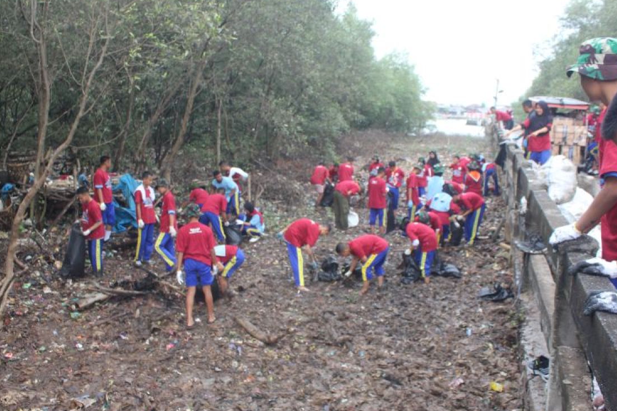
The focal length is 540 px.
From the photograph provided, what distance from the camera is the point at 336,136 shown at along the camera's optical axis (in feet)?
71.0

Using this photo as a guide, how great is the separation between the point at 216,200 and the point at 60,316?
4025mm

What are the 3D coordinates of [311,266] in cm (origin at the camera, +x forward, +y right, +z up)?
(977, 6, -109)

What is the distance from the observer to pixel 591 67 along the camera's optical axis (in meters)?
3.16

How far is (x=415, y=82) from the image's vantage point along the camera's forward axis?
38461 mm

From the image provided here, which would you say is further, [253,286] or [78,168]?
[78,168]

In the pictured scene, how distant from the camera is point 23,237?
30.1 ft

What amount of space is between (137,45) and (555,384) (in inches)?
296

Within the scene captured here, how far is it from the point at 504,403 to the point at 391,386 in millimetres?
1206

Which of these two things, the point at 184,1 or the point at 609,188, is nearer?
the point at 609,188

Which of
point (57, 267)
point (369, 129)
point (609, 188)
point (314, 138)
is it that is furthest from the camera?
point (369, 129)

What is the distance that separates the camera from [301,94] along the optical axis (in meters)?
17.6

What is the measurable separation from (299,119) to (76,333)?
33.5ft

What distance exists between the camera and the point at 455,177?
1369cm

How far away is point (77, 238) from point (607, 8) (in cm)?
2092

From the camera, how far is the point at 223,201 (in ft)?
35.3

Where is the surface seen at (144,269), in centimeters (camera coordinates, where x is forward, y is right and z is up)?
(766, -229, -90)

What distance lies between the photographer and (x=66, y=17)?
8.39 m

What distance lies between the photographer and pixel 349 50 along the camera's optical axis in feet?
67.0

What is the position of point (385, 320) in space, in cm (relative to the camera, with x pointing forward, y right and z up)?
(790, 112, -167)

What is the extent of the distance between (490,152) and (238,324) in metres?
21.5

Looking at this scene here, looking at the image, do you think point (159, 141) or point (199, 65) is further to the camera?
point (159, 141)

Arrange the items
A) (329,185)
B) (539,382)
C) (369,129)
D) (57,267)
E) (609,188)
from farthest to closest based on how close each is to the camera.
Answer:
(369,129) → (329,185) → (57,267) → (539,382) → (609,188)
